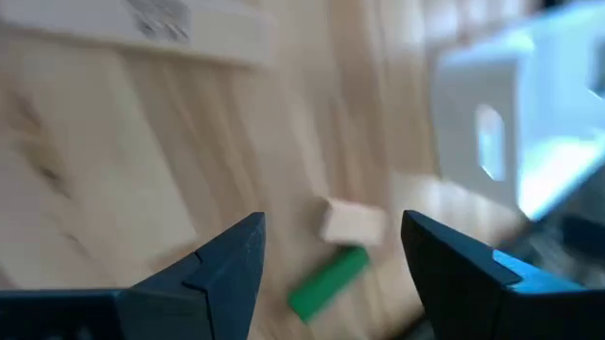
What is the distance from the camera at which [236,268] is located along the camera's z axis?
75 millimetres

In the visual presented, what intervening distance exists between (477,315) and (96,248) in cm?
18.9

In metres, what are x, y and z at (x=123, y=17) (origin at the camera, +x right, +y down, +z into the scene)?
(-0.091, -0.078, 0.159)

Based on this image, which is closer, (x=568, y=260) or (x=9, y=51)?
(x=9, y=51)

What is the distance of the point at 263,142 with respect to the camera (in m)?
0.213

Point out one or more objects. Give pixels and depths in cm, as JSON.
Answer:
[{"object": "tan block", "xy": [352, 220], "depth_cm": 25.1}, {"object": "white bin", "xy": [533, 122], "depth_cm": 36.5}, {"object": "green bar", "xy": [328, 278], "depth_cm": 25.4}]

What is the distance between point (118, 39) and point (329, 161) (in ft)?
0.509

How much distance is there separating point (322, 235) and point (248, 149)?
8.6cm

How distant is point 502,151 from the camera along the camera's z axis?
0.782ft

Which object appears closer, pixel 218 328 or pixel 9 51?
pixel 218 328

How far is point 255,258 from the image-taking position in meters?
0.091

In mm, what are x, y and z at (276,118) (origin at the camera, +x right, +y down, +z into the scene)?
(-17, -35, 214)

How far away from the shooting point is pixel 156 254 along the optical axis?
19.3 cm

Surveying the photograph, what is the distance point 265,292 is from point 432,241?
0.605ft

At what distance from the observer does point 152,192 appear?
7.24 inches

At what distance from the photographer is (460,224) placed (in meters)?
0.357

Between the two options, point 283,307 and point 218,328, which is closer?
point 218,328

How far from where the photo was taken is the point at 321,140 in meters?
0.236
